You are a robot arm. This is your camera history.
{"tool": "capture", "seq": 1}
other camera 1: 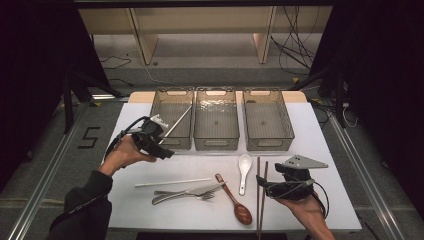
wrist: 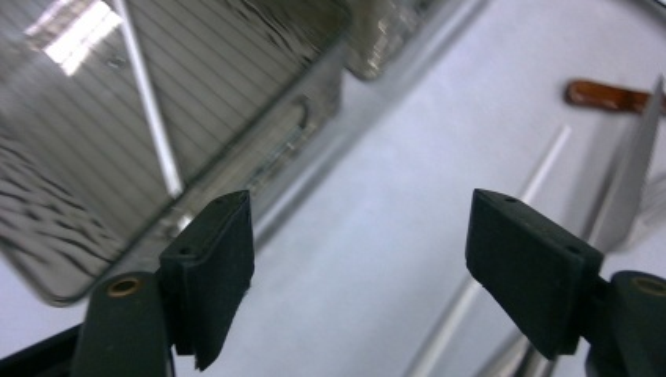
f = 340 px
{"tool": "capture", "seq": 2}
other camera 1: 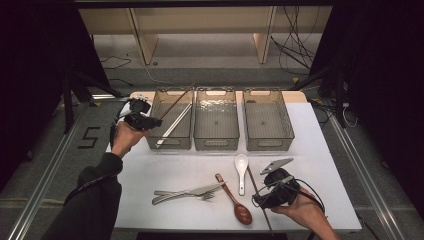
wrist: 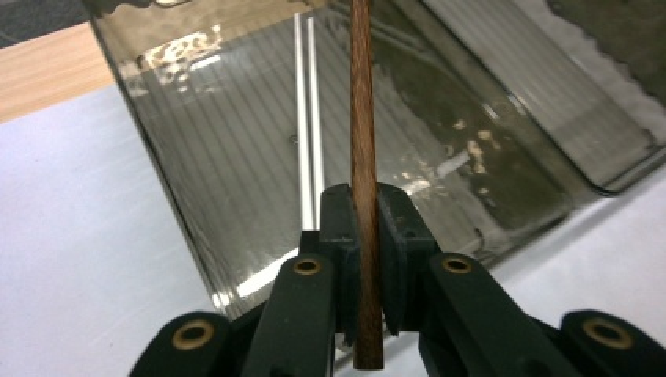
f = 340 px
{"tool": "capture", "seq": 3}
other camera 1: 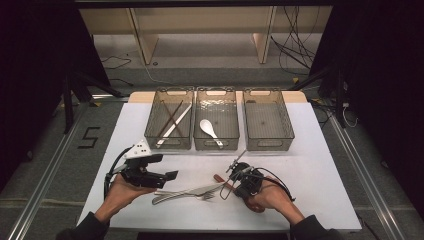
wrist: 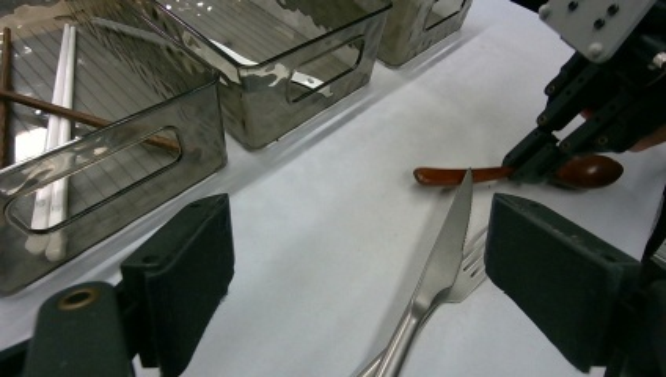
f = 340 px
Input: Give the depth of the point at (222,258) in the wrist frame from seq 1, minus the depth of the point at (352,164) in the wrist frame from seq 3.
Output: -0.194 m.
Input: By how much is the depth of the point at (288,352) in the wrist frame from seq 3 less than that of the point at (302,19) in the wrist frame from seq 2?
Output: 0.098 m.
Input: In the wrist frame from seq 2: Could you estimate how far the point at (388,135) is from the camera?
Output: Around 0.245 m.
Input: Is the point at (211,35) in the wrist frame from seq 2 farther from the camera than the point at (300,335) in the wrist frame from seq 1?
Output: Yes.
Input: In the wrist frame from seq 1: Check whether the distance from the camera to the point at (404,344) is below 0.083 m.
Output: No.
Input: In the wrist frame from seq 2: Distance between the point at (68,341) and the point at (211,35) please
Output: Around 0.229 m.
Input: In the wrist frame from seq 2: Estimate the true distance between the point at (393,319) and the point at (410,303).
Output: Around 0.006 m.
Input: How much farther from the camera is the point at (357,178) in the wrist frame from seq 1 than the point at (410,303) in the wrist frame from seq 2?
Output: 0.125 m.
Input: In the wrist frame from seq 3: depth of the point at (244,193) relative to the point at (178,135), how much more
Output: Around 0.044 m.
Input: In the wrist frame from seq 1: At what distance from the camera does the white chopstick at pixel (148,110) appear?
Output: Around 0.203 m.
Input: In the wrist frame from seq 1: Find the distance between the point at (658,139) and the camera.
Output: Around 0.205 m.
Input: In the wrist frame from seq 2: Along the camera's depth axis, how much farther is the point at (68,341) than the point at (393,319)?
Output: Around 0.105 m.
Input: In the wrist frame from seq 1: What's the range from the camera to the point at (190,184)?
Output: Around 0.122 m.
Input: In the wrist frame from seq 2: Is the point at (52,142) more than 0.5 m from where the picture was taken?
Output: No.
